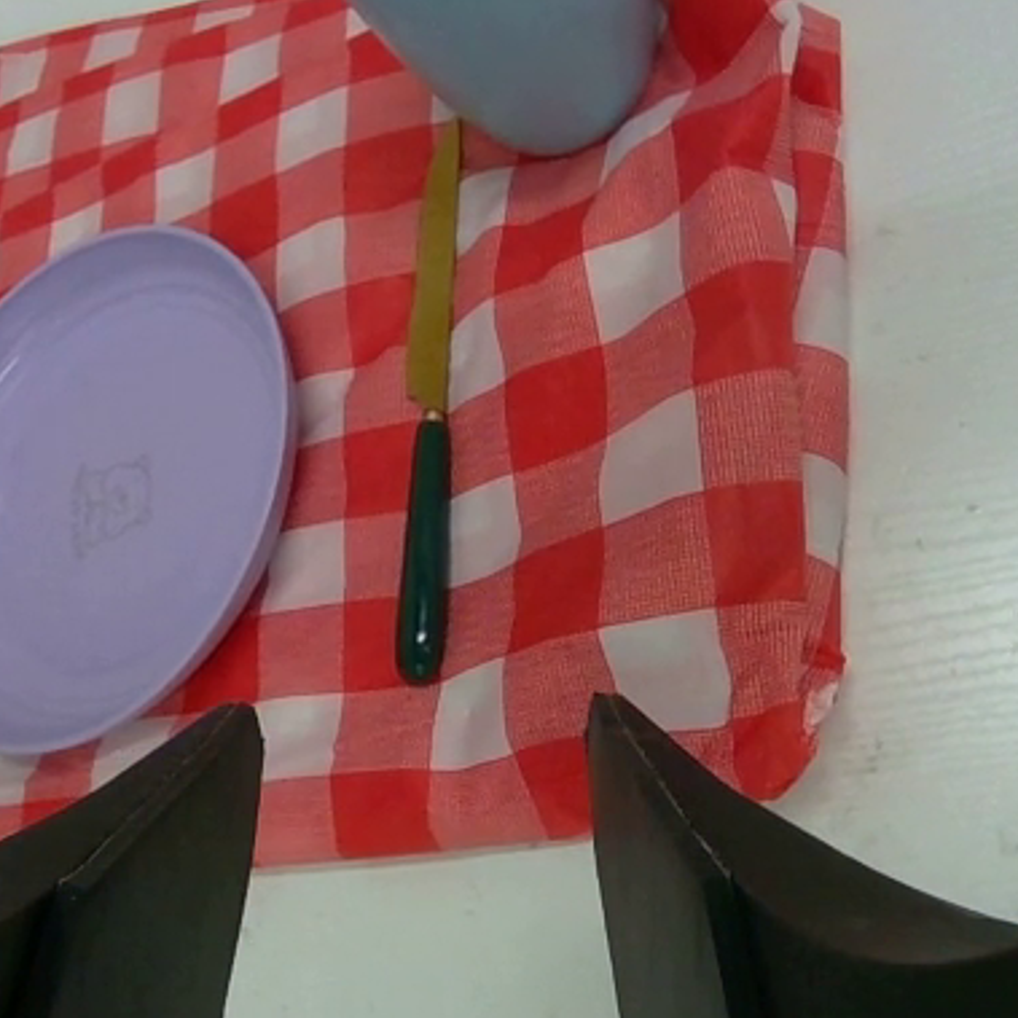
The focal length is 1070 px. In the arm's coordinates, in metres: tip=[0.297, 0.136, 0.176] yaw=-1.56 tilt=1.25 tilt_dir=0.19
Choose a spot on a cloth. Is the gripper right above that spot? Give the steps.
Cloth: at (648, 417)
Where the gripper would land: (725, 824)
Gap right in the picture ≈ 0.000 m
Gap up in the picture ≈ 0.100 m
Picture right, in the arm's axes = (cos(yaw), sin(yaw)) = (cos(-1.56), sin(-1.56)) = (0.011, -1.000)
Picture up, in the arm's axes = (-sin(yaw), cos(yaw)) = (1.000, 0.011)
Move = gap right × picture right + gap up × picture up = 0.000 × (0.011, -1.000) + 0.100 × (1.000, 0.011) = (0.100, 0.001) m
Goal = tip + move = (0.297, 0.136) + (0.100, 0.001) = (0.397, 0.137) m
Length of the move = √(0.100² + 0.001²) = 0.100 m
Lined up (within 0.02 m)? 0.100 ≥ 0.02, so no
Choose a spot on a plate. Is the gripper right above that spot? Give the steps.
Plate: at (98, 455)
Where the gripper would land: (725, 824)
Gap right in the picture ≈ -0.223 m
Gap up in the picture ≈ 0.149 m
Picture right, in the arm's axes = (cos(yaw), sin(yaw)) = (cos(-1.56), sin(-1.56)) = (0.011, -1.000)
Picture up, in the arm's axes = (-sin(yaw), cos(yaw)) = (1.000, 0.011)
Move = gap right × picture right + gap up × picture up = -0.223 × (0.011, -1.000) + 0.149 × (1.000, 0.011) = (0.147, 0.225) m
Goal = tip + move = (0.297, 0.136) + (0.147, 0.225) = (0.444, 0.361) m
Length of the move = √(0.147² + 0.225²) = 0.269 m
Lined up (within 0.02 m)? 0.269 ≥ 0.02, so no
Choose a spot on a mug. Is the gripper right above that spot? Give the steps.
Mug: at (527, 28)
Where the gripper would land: (725, 824)
Gap right in the picture ≈ -0.012 m
Gap up in the picture ≈ 0.201 m
Picture right, in the arm's axes = (cos(yaw), sin(yaw)) = (cos(-1.56), sin(-1.56)) = (0.011, -1.000)
Picture up, in the arm's axes = (-sin(yaw), cos(yaw)) = (1.000, 0.011)
Move = gap right × picture right + gap up × picture up = -0.012 × (0.011, -1.000) + 0.201 × (1.000, 0.011) = (0.201, 0.014) m
Goal = tip + move = (0.297, 0.136) + (0.201, 0.014) = (0.498, 0.150) m
Length of the move = √(0.201² + 0.014²) = 0.201 m
Lined up (within 0.02 m)? 0.201 ≥ 0.02, so no
